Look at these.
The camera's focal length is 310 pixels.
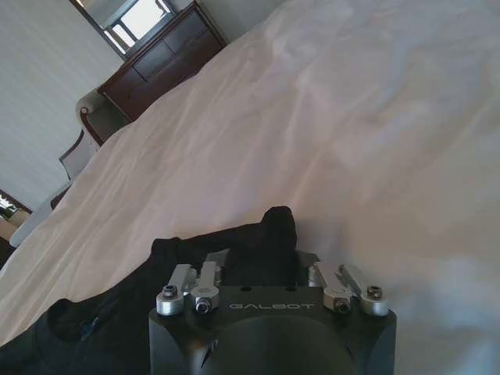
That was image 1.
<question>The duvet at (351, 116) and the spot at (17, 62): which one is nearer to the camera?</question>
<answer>The duvet at (351, 116).</answer>
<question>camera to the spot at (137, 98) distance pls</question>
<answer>~2.78 m.</answer>
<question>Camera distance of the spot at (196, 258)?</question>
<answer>~0.27 m.</answer>
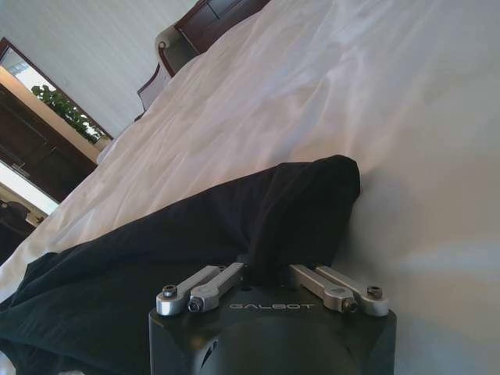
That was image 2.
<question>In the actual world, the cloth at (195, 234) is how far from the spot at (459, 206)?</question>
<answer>~0.19 m.</answer>
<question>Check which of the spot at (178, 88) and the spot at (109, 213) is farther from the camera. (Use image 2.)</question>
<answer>The spot at (178, 88).</answer>
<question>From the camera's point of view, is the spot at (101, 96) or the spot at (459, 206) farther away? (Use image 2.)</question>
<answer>The spot at (101, 96).</answer>
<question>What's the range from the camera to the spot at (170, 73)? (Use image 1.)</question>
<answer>~2.67 m.</answer>
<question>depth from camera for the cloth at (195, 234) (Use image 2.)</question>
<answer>~0.27 m.</answer>
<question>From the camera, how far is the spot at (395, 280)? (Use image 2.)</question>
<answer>~0.15 m.</answer>
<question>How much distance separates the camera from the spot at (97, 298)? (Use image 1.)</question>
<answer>~0.33 m.</answer>
